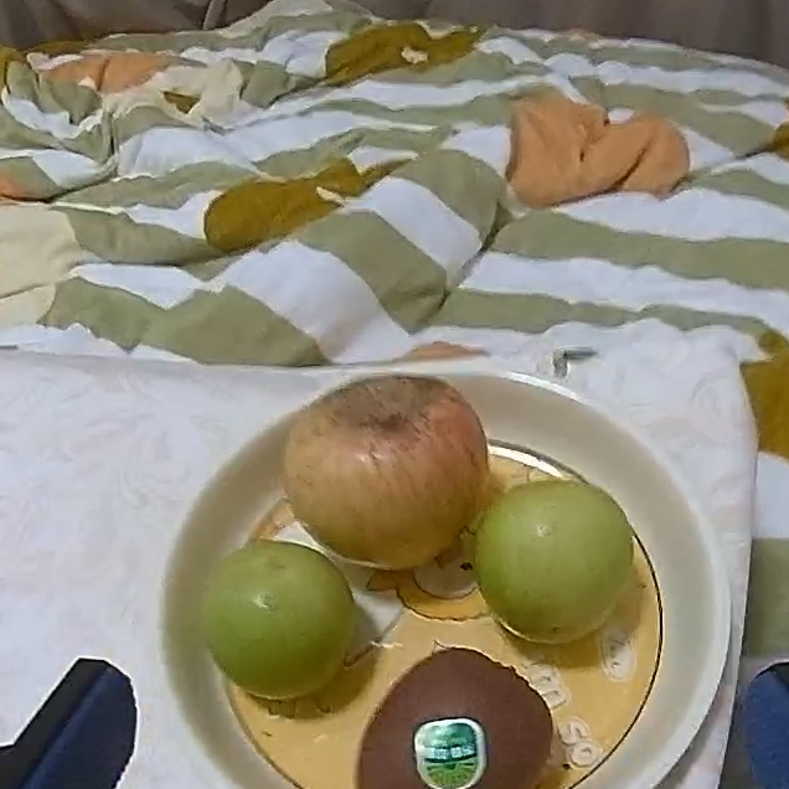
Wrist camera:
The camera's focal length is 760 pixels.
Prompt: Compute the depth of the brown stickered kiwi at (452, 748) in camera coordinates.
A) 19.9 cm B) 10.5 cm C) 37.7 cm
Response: A) 19.9 cm

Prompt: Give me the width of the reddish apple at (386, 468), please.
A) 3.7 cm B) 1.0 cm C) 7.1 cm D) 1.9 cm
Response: C) 7.1 cm

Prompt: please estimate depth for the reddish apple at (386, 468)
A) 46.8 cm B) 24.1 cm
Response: B) 24.1 cm

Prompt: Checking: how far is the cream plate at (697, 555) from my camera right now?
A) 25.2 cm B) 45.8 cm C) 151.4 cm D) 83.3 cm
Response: A) 25.2 cm

